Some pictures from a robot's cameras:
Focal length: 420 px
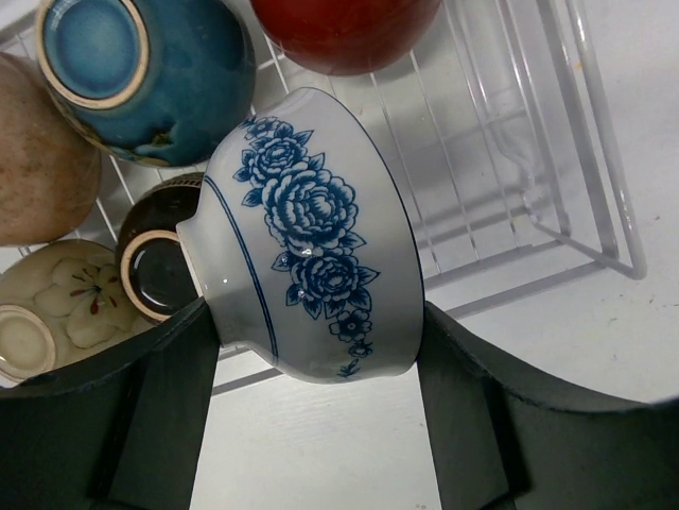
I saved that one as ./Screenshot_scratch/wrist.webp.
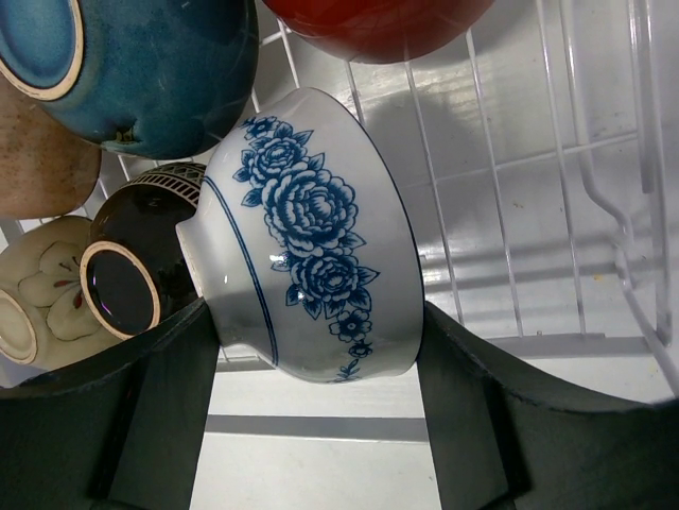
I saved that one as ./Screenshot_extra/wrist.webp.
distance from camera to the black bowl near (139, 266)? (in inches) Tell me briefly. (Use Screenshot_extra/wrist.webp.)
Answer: Depth: 7.5 in.
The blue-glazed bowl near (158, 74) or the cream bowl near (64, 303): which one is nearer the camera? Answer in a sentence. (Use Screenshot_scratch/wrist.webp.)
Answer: Pretty sure it's the blue-glazed bowl.
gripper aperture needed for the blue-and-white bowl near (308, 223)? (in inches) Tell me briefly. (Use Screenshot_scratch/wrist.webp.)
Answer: Roughly 2.6 in.
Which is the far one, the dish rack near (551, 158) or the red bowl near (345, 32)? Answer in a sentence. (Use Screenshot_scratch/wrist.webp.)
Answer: The dish rack is the farther one.
